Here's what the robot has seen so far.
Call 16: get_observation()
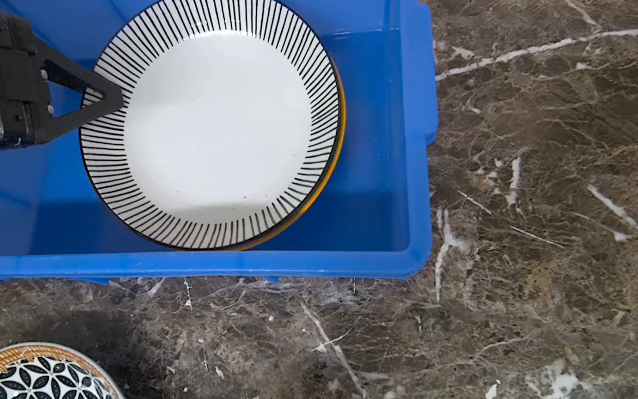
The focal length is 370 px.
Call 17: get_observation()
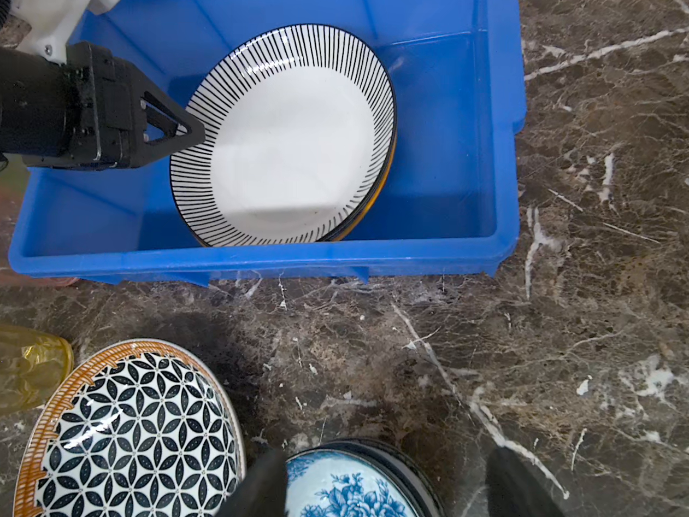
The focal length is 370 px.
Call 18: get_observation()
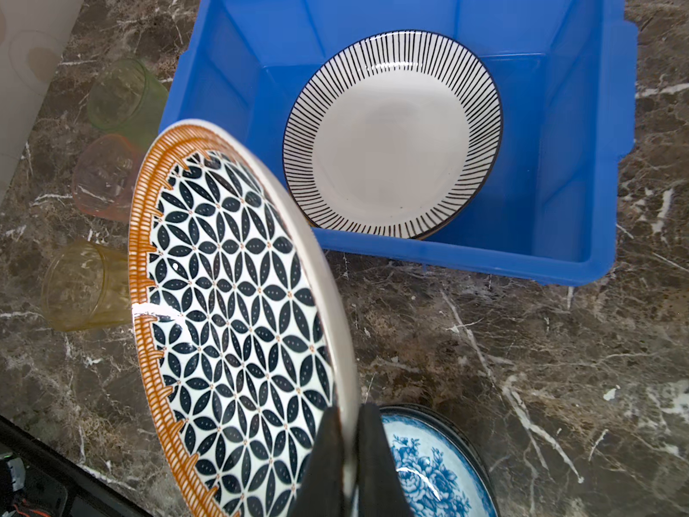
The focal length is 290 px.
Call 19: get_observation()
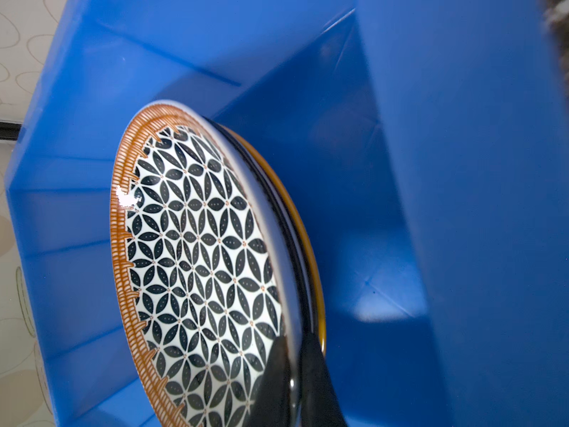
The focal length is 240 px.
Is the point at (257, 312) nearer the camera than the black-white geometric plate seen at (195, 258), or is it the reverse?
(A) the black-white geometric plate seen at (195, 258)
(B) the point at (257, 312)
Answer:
(B)
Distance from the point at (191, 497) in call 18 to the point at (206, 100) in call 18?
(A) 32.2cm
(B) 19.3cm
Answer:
(A)
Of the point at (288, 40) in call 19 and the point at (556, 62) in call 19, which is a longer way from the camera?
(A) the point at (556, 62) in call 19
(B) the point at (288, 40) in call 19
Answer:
(B)
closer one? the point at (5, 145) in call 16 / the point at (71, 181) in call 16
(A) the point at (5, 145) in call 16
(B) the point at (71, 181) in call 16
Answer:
(A)
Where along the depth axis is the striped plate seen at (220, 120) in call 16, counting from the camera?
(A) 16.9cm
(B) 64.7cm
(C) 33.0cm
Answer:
(C)
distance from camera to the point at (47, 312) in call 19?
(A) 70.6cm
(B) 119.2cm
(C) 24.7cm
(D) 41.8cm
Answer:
(C)
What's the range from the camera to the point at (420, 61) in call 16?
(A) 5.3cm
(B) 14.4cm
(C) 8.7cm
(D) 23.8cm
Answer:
(D)
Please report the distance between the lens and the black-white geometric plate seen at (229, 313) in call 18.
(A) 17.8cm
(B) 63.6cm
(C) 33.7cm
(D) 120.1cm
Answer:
(A)
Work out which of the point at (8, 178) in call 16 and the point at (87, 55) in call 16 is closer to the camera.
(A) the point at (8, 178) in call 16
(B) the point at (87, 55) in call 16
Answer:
(A)
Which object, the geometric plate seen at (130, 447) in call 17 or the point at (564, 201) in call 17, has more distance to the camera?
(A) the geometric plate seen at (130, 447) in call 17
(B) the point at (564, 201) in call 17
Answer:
(A)
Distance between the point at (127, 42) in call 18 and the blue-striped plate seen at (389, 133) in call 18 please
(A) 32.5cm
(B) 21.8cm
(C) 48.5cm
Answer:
(C)
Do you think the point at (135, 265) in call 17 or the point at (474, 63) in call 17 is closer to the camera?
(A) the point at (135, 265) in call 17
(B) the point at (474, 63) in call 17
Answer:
(A)
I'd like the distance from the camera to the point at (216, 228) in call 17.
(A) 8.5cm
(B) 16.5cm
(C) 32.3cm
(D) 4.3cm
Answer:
(C)
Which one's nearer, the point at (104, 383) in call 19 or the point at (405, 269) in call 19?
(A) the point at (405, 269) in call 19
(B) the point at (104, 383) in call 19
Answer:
(A)
